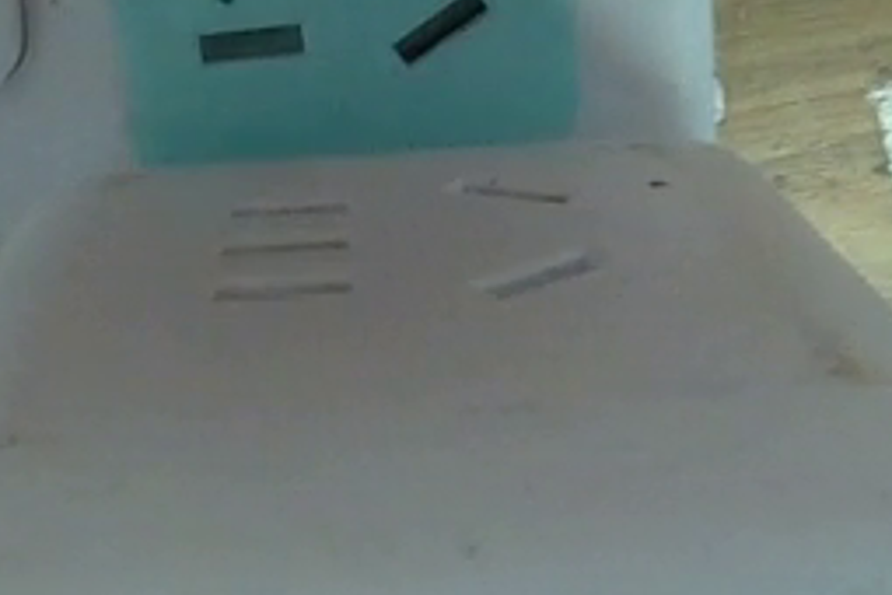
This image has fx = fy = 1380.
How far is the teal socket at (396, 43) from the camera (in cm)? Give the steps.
True span ≈ 3.4 cm
Opposite edges: (124, 63), (578, 31)
Span in the image = √((578 − 124)² + (63 − 31)²) = 455 px
Depth = focal length × true span ÷ span in the image = 1380 × 3.4 ÷ 455 = 10.3 cm
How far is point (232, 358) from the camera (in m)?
0.07
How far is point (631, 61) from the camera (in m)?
0.11
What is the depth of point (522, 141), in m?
0.11
